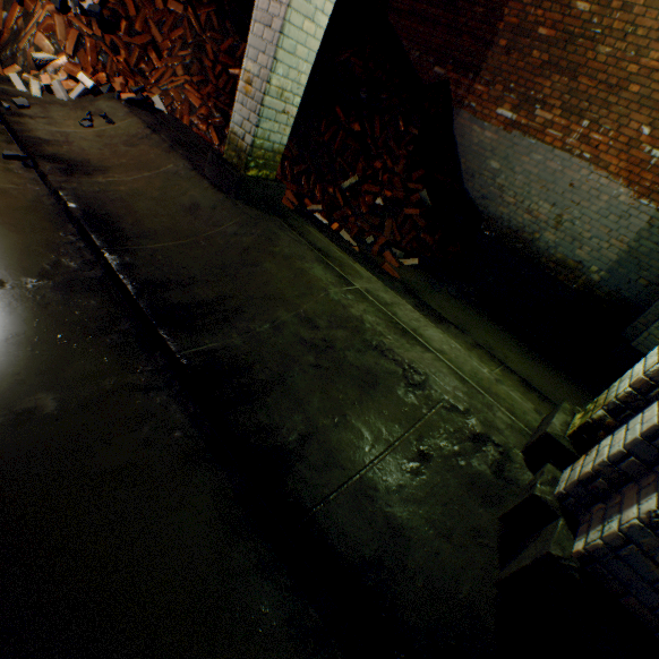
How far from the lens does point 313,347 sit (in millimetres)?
2677

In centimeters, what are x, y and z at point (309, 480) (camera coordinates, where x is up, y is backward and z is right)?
(-82, -193, -11)

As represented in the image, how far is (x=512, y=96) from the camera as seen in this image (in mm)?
6414

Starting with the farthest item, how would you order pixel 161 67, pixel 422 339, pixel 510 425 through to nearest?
pixel 161 67 → pixel 422 339 → pixel 510 425

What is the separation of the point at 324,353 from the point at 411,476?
1.01 meters

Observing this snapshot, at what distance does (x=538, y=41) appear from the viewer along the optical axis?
234 inches

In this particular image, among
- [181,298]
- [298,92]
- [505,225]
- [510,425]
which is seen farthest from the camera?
[505,225]

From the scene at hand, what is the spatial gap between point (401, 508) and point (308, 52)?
3.86 metres

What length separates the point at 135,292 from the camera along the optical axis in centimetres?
257

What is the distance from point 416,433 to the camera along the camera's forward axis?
2.32 m

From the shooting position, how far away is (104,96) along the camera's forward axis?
16.3 ft

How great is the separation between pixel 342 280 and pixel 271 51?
2088 mm

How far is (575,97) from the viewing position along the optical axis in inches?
230

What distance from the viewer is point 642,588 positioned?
4.91 feet

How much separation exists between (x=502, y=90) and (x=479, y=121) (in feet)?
1.78

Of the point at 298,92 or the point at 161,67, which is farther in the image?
the point at 161,67

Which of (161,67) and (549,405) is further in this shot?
(161,67)

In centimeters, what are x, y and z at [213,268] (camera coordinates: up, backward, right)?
(51, -309, -99)

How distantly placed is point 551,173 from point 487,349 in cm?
370

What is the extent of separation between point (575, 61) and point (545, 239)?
2592mm

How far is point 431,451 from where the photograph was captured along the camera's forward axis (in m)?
2.26

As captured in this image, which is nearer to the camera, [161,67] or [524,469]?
[524,469]

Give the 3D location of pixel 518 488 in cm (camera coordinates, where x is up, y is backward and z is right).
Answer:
(-95, -214, 112)
